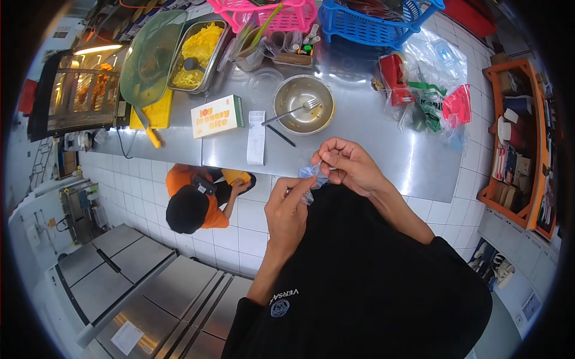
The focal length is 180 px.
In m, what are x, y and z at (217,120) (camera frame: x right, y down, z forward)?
(-0.223, -0.205, 0.538)

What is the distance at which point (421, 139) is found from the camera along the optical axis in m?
0.50

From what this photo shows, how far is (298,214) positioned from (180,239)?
2.18m

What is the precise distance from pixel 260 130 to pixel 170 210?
0.51m

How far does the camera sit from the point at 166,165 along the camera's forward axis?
1.83 metres

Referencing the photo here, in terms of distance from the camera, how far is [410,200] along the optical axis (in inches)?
50.07

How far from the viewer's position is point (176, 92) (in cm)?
60.1

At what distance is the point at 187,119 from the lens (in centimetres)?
62.3

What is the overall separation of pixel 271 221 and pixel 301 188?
71mm

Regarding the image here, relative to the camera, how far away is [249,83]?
1.810 ft

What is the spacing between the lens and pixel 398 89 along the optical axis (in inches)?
16.05

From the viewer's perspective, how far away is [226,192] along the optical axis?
1.12 m

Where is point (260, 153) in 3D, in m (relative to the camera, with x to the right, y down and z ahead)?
(-0.086, -0.099, 0.585)

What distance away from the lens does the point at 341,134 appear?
1.823 ft

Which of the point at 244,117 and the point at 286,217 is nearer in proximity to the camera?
the point at 286,217

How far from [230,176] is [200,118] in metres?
0.60

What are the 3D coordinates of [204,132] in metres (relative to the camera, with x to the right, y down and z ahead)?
(-0.274, -0.171, 0.555)

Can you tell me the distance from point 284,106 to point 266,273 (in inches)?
17.90

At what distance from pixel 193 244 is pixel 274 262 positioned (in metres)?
2.01
